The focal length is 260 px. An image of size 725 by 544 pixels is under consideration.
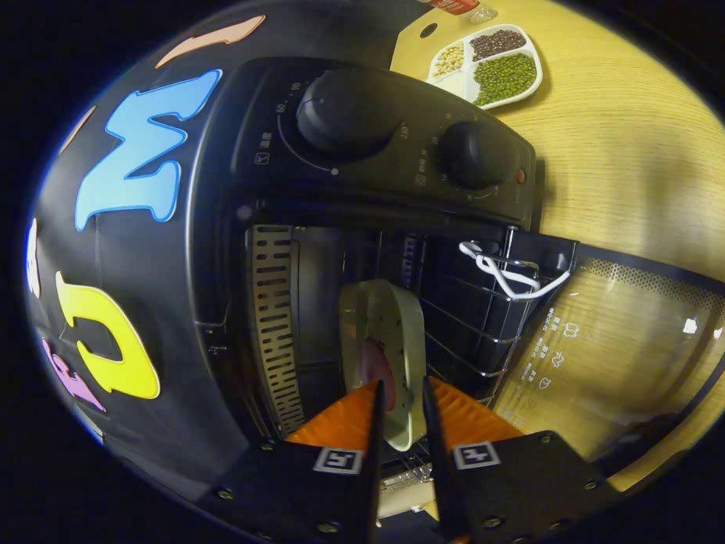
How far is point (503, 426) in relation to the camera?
0.07 meters

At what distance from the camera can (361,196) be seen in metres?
0.09

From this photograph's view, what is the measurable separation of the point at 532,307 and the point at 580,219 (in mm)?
73

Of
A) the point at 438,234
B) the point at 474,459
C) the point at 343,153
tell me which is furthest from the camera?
the point at 438,234

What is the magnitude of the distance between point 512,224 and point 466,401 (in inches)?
4.42

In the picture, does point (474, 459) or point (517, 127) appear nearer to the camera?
point (474, 459)

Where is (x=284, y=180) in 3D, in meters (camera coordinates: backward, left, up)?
(-0.075, 0.026, 0.034)

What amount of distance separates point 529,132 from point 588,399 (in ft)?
0.72

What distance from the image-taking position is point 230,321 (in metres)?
0.08

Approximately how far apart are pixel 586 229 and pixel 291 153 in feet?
0.53

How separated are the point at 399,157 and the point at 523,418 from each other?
21.7 centimetres

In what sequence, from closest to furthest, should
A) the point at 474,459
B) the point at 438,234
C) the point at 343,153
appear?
1. the point at 474,459
2. the point at 343,153
3. the point at 438,234

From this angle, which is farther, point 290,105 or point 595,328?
point 595,328

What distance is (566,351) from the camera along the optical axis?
0.361 feet

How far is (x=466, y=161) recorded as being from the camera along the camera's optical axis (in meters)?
0.09

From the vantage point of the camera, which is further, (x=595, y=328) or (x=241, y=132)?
(x=595, y=328)

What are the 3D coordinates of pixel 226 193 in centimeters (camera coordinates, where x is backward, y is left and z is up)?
(-6.9, 4.5, 2.9)

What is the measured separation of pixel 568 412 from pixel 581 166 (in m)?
0.19

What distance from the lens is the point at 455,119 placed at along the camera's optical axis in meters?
0.09

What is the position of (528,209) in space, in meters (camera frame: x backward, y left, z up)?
(-0.122, -0.099, 0.044)

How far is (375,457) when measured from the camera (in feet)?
0.20

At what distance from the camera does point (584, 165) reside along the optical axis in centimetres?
9.6

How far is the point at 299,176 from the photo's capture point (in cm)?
7.6
